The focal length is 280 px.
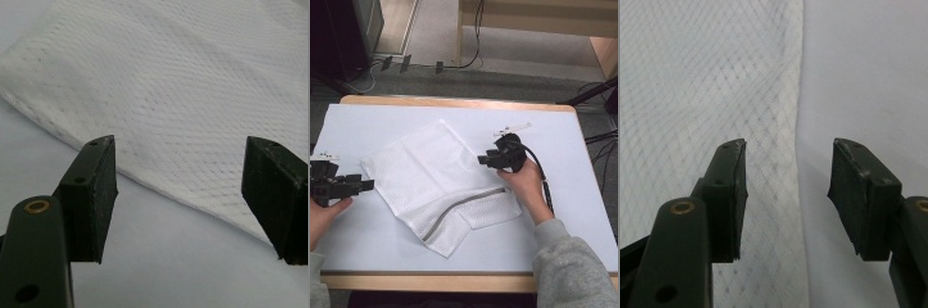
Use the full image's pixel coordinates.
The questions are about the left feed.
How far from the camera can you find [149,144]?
0.173 meters

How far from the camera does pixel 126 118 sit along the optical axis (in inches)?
6.88

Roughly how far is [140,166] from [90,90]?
2.30 inches

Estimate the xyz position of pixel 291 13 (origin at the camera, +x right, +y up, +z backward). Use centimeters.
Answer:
(15.4, 15.7, -31.0)

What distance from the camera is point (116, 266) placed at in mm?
137

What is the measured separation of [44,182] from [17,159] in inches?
0.73

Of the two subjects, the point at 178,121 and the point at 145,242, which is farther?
the point at 178,121

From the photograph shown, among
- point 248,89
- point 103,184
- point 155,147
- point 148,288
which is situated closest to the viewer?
point 103,184

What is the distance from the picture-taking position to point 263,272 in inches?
6.40

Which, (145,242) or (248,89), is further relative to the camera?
(248,89)

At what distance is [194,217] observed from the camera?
0.162m

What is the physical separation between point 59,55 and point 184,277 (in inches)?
5.98

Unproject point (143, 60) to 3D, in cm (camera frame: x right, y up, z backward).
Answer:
(-0.8, 6.8, -20.2)

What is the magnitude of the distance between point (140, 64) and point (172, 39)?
0.045 meters

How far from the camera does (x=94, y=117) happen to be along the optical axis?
16.7cm

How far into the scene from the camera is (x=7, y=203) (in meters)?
0.130

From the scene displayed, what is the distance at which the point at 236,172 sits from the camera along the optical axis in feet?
0.610
